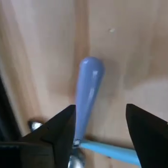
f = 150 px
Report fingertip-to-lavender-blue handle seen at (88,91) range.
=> About 1.9 cm
